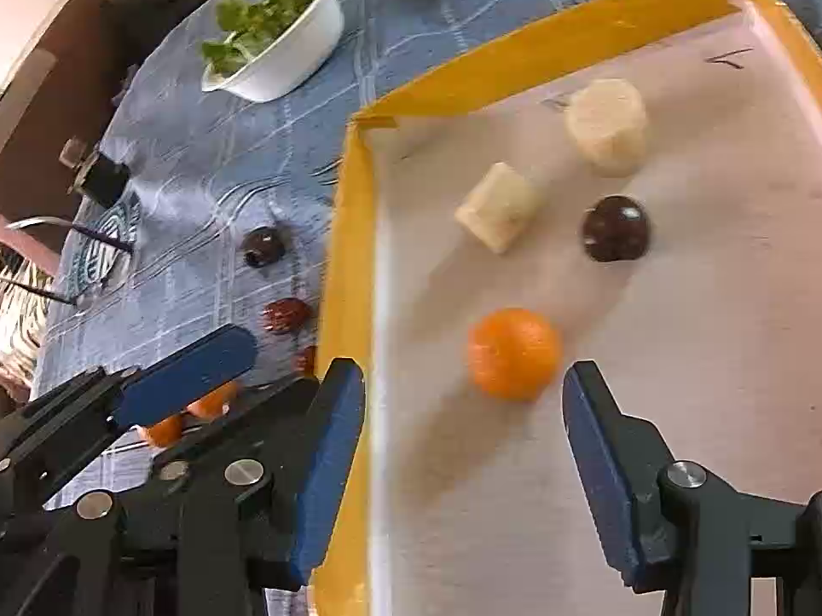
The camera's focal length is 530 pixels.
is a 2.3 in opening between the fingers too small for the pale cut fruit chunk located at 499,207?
No.
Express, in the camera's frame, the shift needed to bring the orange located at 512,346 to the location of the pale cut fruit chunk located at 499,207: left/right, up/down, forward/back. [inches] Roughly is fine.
Left: 0 in, up: 2 in and forward: 1 in.
